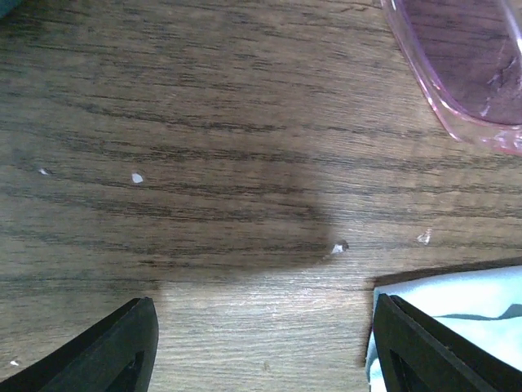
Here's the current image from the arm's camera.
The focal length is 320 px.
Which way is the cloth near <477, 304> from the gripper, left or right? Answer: Right
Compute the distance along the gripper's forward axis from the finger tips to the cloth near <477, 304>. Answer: About 0.024 metres
